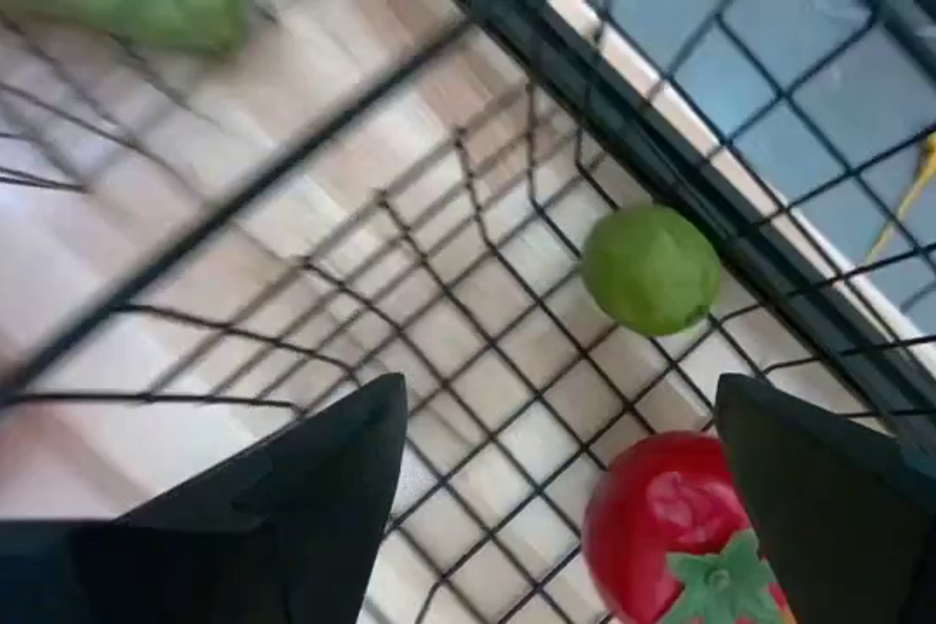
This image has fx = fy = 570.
**Question:** Sweeping a ruler's edge top-to-bottom across the picture, which object does it meet first, the red tomato located at (x=683, y=522) or the green round fruit located at (x=650, y=269)?
**Answer:** the green round fruit

**Question:** If rows were numbered upward starting from the bottom edge, which of the red tomato located at (x=683, y=522) or the green round fruit located at (x=650, y=269) would be in a lower-numbered row?
**Answer:** the red tomato

**Question:** The green round fruit located at (x=650, y=269) lands on which side, left or right, if the image is flipped top-to-bottom?
**Answer:** right

